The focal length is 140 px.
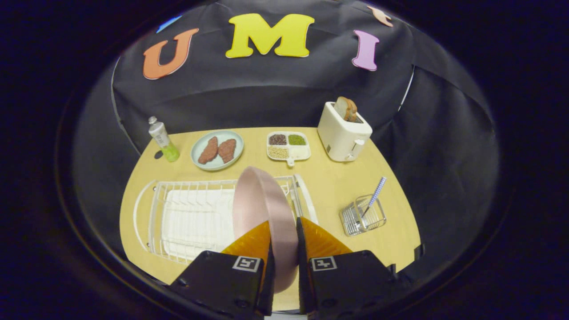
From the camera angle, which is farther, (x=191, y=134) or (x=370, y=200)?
(x=191, y=134)

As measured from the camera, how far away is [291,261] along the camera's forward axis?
0.263 feet

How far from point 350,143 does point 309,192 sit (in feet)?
0.759

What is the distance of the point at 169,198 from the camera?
1.057ft

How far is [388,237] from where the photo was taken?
0.316 metres

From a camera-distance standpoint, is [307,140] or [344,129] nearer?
[344,129]

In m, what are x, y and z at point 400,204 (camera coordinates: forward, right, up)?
(0.412, 0.445, -0.187)

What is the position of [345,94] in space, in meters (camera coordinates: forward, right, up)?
(0.643, 0.306, 0.431)

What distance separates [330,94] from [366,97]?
25.2cm

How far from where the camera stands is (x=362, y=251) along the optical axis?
6.3 centimetres

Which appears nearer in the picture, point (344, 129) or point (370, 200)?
point (370, 200)

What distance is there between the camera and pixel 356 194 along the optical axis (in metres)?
0.441

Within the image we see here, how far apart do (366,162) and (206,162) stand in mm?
648

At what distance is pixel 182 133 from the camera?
59.7 centimetres

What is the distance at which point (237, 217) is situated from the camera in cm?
23.5

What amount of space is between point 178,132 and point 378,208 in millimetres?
1053

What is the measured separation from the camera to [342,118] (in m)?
0.480

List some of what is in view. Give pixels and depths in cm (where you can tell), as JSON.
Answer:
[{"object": "white wire dish rack", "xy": [186, 218]}, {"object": "white toaster", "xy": [343, 132], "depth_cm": 43.6}, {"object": "spoon", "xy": [374, 195], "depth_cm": 28.6}, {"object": "bottle", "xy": [163, 138]}, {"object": "pink plate", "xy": [262, 200]}, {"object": "small wire basket", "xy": [362, 218]}]
